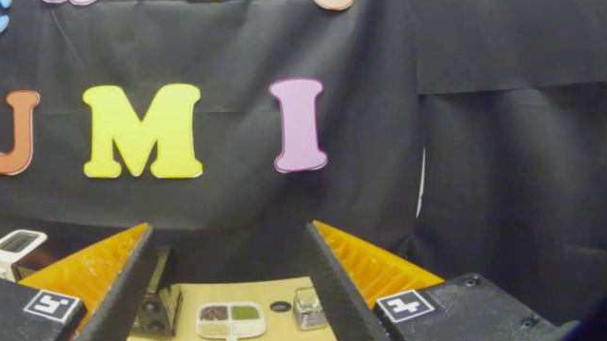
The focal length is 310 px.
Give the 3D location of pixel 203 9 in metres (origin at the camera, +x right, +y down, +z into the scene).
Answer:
(-0.286, -0.547, 0.759)

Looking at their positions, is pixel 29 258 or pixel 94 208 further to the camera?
pixel 94 208

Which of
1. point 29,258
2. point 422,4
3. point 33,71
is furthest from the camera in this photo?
point 422,4

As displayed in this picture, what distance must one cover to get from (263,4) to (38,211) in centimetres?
105.3

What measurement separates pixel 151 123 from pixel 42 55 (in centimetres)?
45.5

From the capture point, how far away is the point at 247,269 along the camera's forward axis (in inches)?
36.31

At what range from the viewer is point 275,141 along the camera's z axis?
34.67 inches

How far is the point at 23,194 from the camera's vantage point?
2.147ft

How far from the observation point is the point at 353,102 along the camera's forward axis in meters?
0.938

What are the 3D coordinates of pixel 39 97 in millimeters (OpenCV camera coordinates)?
(-777, -211, 636)

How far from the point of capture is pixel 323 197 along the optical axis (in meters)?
0.956

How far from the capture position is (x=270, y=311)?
70.9 centimetres

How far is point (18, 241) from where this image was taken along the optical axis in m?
0.560

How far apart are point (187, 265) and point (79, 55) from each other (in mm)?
810

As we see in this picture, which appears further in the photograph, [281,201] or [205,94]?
[281,201]

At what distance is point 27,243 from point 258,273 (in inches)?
27.79

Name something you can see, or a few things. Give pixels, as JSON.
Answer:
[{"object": "small clear container", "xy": [311, 308]}]

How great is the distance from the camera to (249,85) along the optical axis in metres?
0.842
